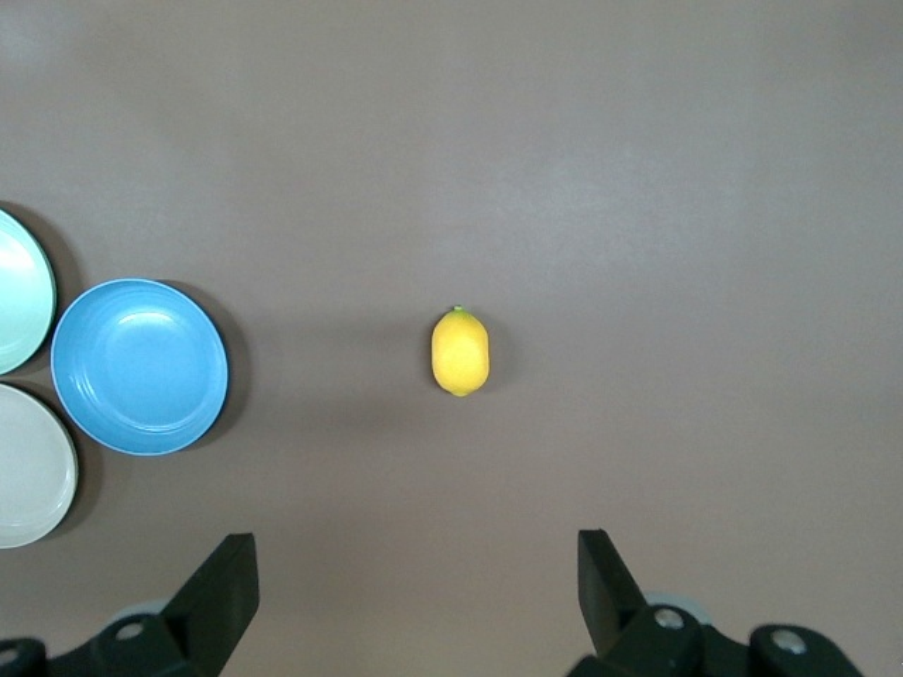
| the lemon seen at <459, 334> left-right relation to gripper | right |
| the lemon seen at <459, 334> ahead of fingertips along the approach axis | 38 centimetres |
